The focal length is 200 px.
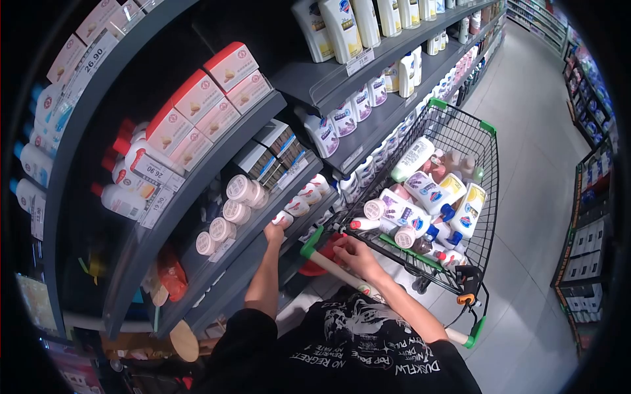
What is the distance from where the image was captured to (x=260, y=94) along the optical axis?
1.013ft

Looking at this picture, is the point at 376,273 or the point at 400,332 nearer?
the point at 400,332

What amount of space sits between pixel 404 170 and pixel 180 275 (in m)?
0.863

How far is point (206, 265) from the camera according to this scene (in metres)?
0.490

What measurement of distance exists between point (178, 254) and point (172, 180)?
447 millimetres

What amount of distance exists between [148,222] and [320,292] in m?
1.224

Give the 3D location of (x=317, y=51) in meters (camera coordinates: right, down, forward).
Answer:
(0.004, -0.393, 0.430)

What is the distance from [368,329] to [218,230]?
0.435m

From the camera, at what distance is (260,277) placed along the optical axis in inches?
17.49

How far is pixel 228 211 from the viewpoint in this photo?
1.657ft

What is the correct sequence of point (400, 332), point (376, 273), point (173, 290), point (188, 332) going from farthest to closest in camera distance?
point (188, 332) > point (173, 290) > point (376, 273) > point (400, 332)

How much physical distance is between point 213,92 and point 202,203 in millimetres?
370

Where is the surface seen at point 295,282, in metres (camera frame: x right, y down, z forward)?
(-0.138, 0.534, 1.219)

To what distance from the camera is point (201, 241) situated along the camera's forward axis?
499mm

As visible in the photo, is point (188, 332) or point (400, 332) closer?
point (400, 332)

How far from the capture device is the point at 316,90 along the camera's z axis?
1.256 feet

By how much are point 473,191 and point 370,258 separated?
1.668 ft

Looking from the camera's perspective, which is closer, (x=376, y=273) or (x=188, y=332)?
(x=376, y=273)

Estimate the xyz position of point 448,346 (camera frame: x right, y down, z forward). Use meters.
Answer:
(0.252, 0.281, 0.245)

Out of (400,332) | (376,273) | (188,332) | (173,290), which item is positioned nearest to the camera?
(400,332)

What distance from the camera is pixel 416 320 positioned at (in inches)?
12.03

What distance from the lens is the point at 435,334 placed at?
27.9 cm

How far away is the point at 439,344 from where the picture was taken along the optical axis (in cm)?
25.6
